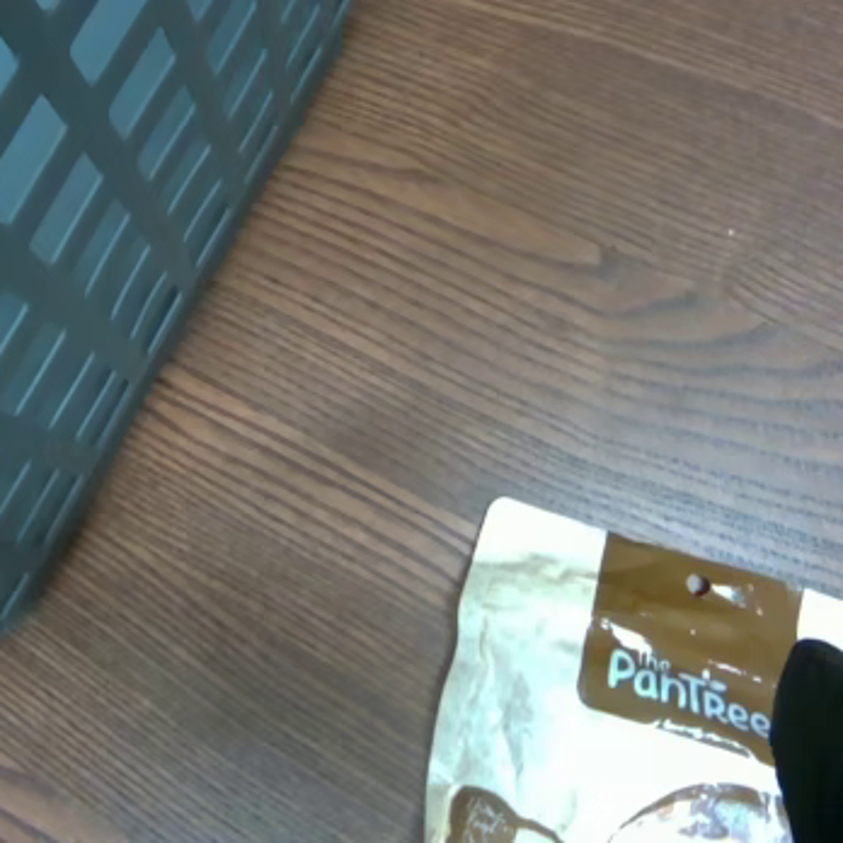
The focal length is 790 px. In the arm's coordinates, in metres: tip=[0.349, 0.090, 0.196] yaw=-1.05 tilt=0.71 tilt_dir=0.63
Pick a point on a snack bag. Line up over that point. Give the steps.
Snack bag: pixel (628, 638)
Where the gripper would land: (394, 638)
Offset right in the image ≈ 0.080 m
Offset up in the image ≈ 0.000 m
Image right, in the arm's axes = (cos(yaw), sin(yaw)) = (cos(-1.05), sin(-1.05)) = (0.498, -0.867)
Image up, in the arm's axes = (-sin(yaw), cos(yaw)) = (0.867, 0.498)
Move = offset right × image right + offset up × image up = 0.080 × (0.498, -0.867) + 0.000 × (0.867, 0.498) = (0.040, -0.069) m
Goal = tip + move = (0.349, 0.090) + (0.040, -0.069) = (0.389, 0.021) m
Length of the move = √(0.040² + (-0.069)²) = 0.080 m
Lined up before the move (within 0.02 m)? 0.080 ≥ 0.02, so no
